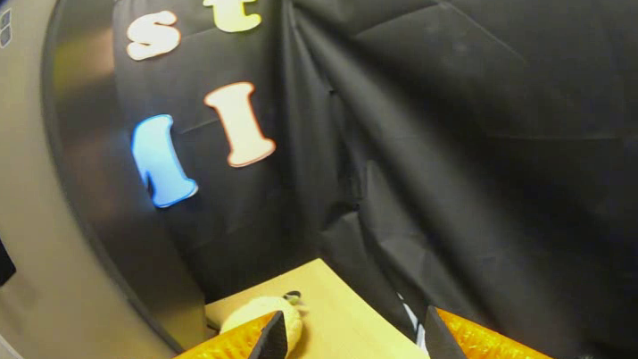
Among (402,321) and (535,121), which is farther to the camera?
(402,321)

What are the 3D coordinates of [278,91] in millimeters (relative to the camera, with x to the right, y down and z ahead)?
(-155, -370, 1010)

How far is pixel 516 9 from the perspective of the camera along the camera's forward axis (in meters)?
0.341

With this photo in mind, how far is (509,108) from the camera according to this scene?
445 millimetres

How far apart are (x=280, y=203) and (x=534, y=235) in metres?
0.804

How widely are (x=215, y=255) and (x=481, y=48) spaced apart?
38.02 inches

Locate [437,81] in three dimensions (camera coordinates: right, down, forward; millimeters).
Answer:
(263, -260, 578)

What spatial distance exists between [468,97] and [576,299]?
23.21 inches

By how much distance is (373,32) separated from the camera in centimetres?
67.1

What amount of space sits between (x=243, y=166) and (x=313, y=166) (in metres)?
0.256

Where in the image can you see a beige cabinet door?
(22, 227)

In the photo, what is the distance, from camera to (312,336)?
503mm

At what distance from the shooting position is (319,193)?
40.81 inches

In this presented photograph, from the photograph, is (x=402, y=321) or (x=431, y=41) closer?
(x=431, y=41)

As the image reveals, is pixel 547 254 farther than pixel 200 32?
No

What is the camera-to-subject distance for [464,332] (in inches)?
3.82

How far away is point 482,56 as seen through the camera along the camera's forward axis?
45.1cm

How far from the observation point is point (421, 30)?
0.547 m
